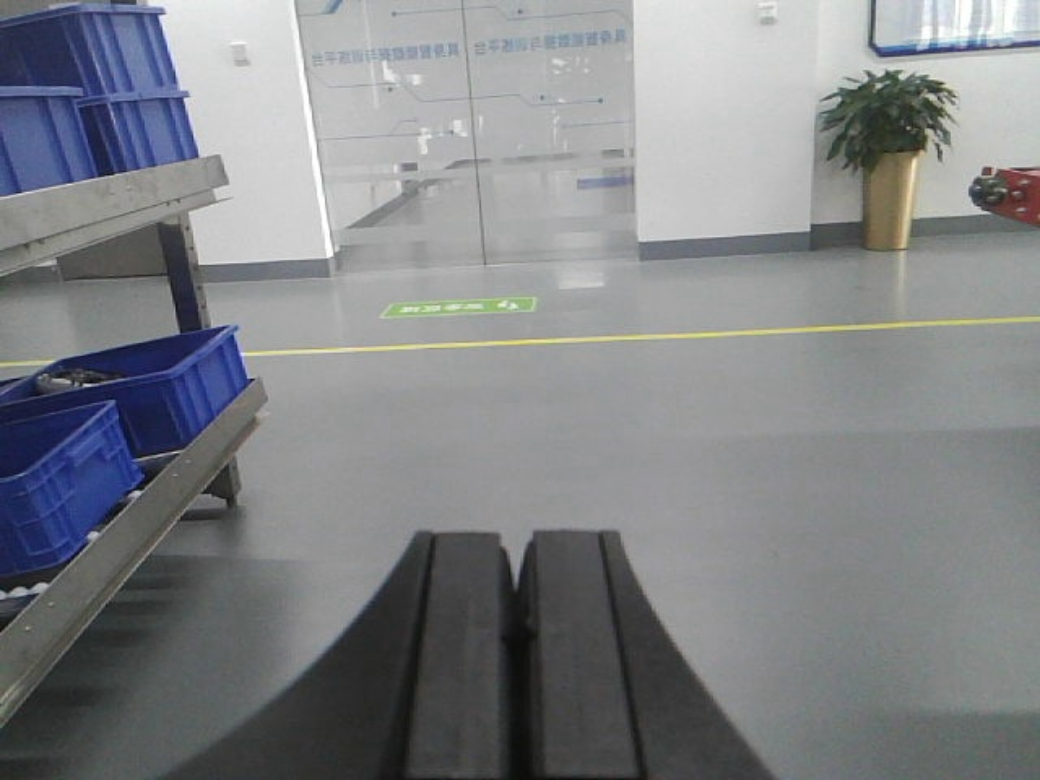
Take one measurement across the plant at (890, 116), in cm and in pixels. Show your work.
True span ≈ 41.5 cm
Edge pixels: (884, 73), (895, 151)
Span in the image = sqrt((895 - 884)^2 + (151 - 73)^2) = 79 px
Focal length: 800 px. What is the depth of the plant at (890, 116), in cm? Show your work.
Distance from the camera = focal length * true span / span in the image = 800 * 41.5 / 79 = 420.3 cm
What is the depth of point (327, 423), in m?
2.578
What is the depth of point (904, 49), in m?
4.226
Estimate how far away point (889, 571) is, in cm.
163.4
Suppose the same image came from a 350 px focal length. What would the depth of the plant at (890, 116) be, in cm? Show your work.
Distance from the camera = focal length * true span / span in the image = 350 * 41.5 / 79 = 183.9 cm
